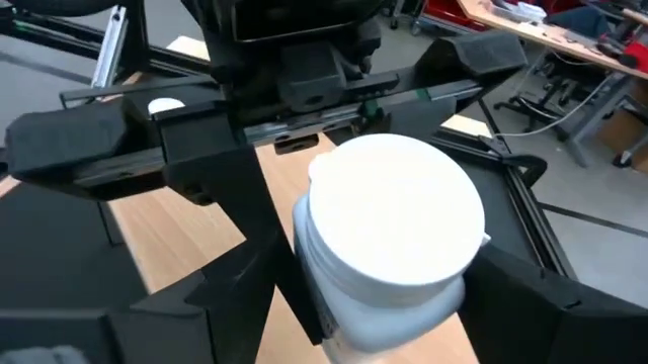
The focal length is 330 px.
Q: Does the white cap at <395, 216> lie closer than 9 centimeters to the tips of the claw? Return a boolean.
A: true
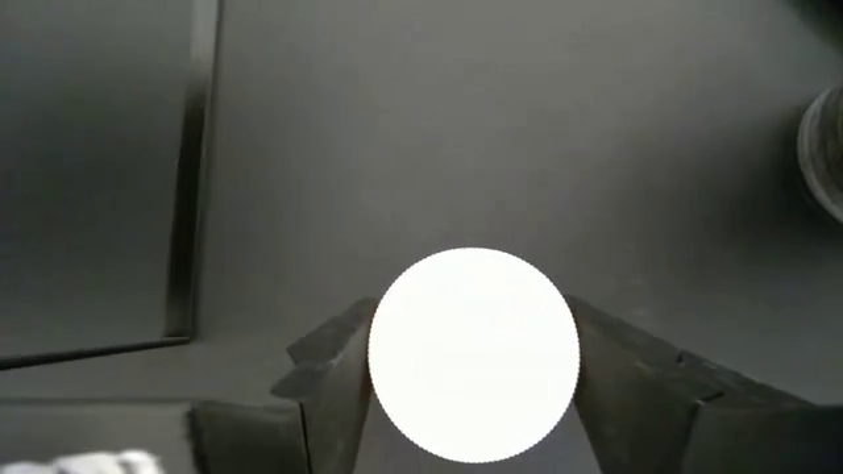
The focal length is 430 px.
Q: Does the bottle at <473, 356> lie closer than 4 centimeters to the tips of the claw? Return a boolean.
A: true
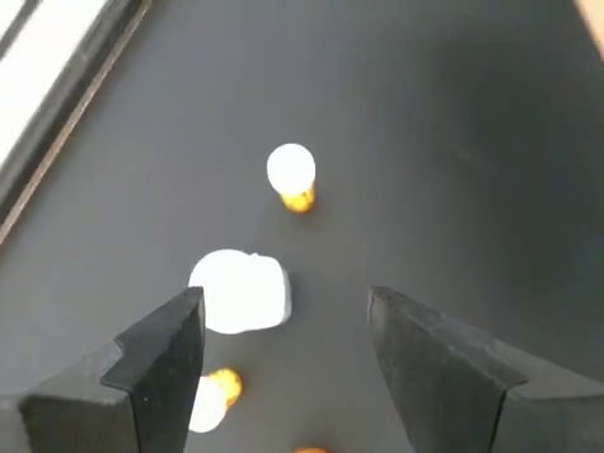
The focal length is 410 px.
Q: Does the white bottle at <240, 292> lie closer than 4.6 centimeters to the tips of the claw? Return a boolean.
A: false
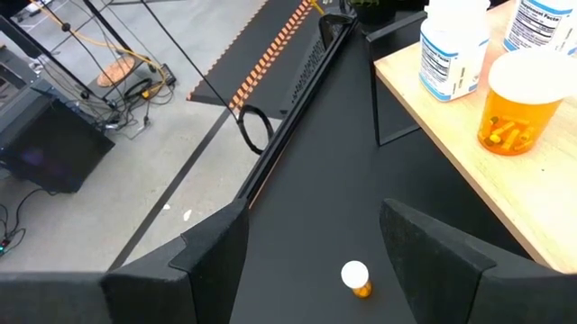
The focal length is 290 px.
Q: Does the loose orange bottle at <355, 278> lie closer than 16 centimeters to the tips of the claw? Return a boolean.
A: false
